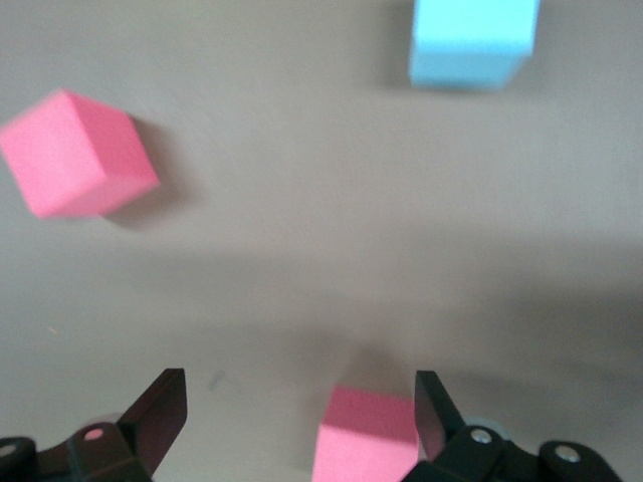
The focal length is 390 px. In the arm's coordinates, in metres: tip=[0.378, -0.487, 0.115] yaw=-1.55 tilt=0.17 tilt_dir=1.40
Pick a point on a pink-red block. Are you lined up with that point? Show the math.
Pink-red block: pixel (74, 153)
Going straight down, the gripper lands at: (338, 321)
Gap right in the image ~ -0.158 m
Gap up in the image ~ 0.118 m
Image right, in the arm's axes = (cos(yaw), sin(yaw)) = (cos(-1.55), sin(-1.55)) = (0.021, -1.000)
Image up, in the arm's axes = (-sin(yaw), cos(yaw)) = (1.000, 0.021)
Move = gap right * image right + gap up * image up = -0.158 * (0.021, -1.000) + 0.118 * (1.000, 0.021) = (0.115, 0.160) m
Target = tip + move = (0.378, -0.487) + (0.115, 0.160) = (0.493, -0.327) m
Length of the move = sqrt(0.115**2 + 0.160**2) = 0.197 m
Lined up (within 0.02 m)? 0.197 >= 0.02, so no
